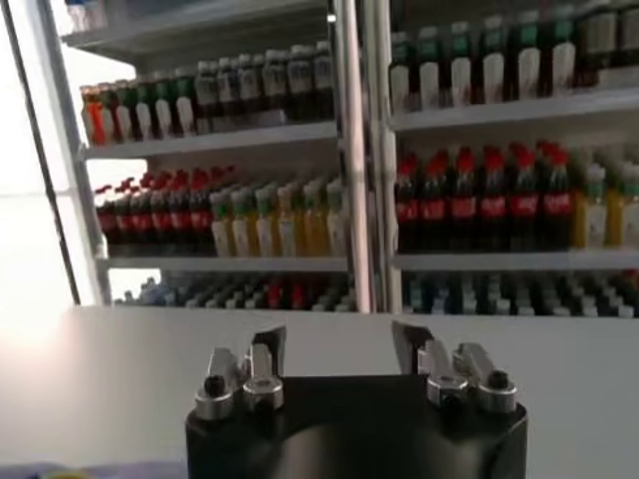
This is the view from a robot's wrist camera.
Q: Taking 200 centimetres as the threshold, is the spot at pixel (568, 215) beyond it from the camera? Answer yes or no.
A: No
